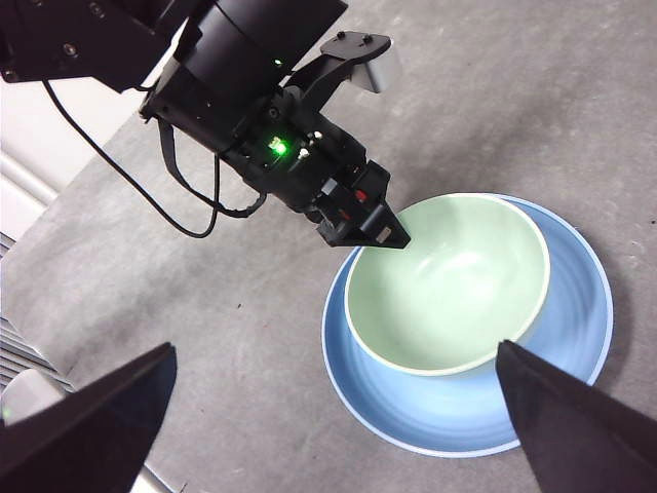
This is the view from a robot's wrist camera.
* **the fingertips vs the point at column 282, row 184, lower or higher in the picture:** lower
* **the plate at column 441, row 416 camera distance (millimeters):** 311
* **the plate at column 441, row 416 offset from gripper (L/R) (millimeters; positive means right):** 70
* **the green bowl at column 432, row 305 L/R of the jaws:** right
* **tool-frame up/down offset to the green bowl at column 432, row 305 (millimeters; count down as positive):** 98
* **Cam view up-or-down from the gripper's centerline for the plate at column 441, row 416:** down
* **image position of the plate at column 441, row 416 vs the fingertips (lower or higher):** lower
